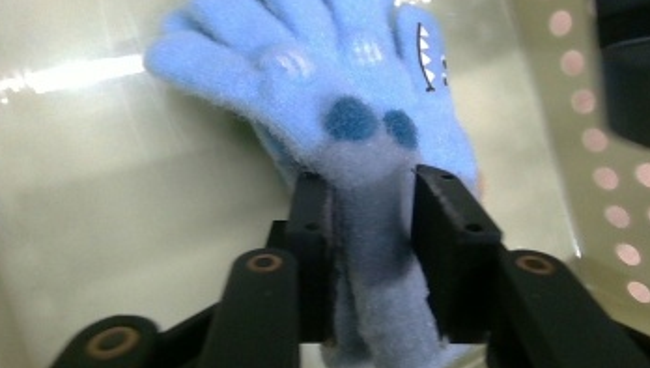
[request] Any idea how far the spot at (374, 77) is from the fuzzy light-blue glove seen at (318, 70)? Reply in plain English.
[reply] Approximately 21 mm.
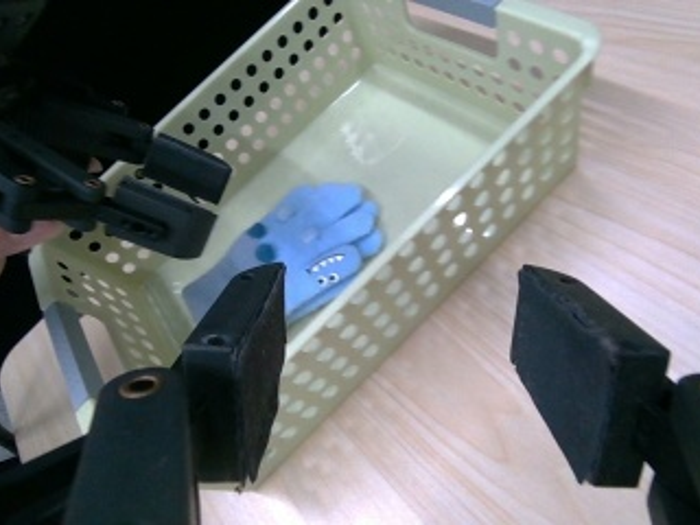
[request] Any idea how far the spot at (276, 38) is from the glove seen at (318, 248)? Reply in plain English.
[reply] Approximately 155 mm.
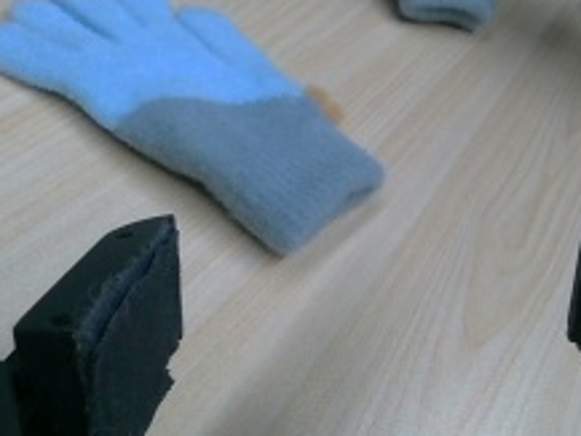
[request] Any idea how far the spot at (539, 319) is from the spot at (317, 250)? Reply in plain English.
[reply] Approximately 82 mm.
